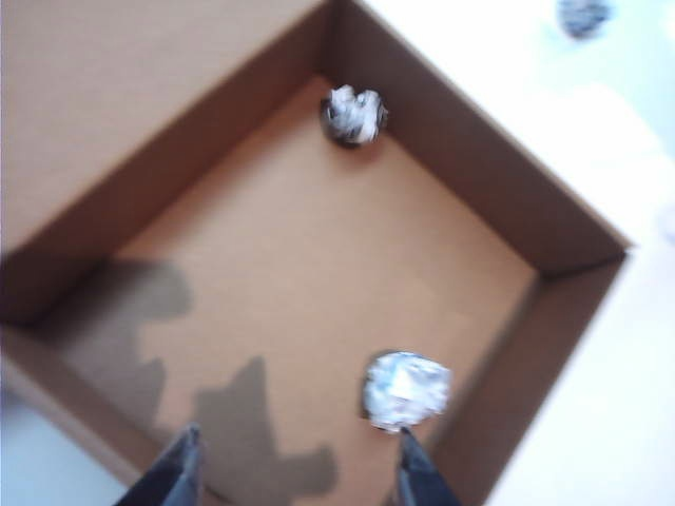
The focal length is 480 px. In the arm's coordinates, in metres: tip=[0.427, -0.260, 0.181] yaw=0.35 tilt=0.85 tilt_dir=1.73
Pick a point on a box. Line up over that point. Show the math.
Box: at (216, 278)
Spot straight below the gripper: (260, 425)
Offset right in the image: about -0.028 m
Offset up in the image: about 0.069 m
Image right, in the arm's axes = (cos(yaw), sin(yaw)) = (cos(0.35), sin(0.35)) = (0.939, 0.343)
Image up, in the arm's axes = (-sin(yaw), cos(yaw)) = (-0.343, 0.939)
Move = offset right * image right + offset up * image up = -0.028 * (0.939, 0.343) + 0.069 * (-0.343, 0.939) = (-0.050, 0.055) m
Target = tip + move = (0.427, -0.260) + (-0.050, 0.055) = (0.377, -0.205) m
Length of the move = sqrt((-0.050)^2 + 0.055^2) = 0.074 m
Lined up before moving (within 0.02 m)? 0.074 >= 0.02, so no
